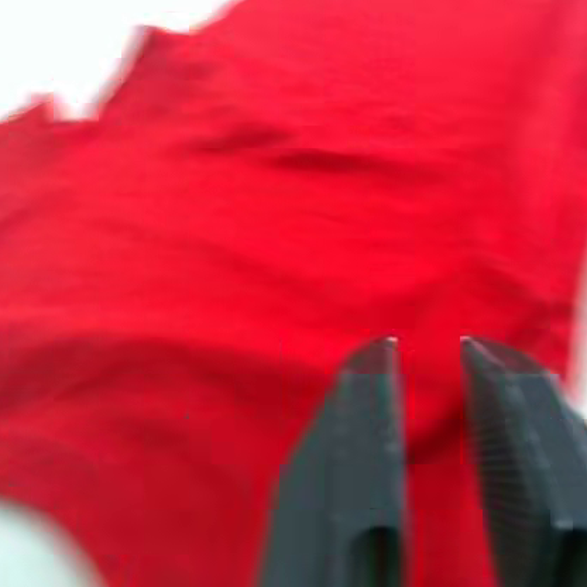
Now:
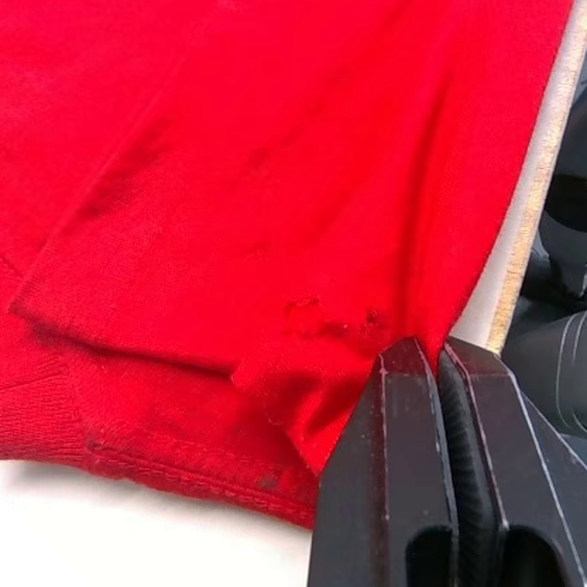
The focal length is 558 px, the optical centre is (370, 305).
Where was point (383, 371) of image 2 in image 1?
on the gripper
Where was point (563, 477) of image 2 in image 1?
on the gripper
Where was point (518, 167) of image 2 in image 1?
moved
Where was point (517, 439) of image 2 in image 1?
on the gripper
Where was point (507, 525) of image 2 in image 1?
on the gripper
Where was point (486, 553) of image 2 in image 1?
on the gripper
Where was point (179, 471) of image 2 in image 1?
out of view
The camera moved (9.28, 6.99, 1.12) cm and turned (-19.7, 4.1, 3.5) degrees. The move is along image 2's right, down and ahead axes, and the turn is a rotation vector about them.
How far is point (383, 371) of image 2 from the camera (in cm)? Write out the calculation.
In image 1: it moves with the camera, so can't triangulate
Depth ≈ 7.8 cm
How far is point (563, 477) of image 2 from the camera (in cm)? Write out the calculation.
In image 1: it moves with the camera, so can't triangulate
Depth ≈ 6.3 cm
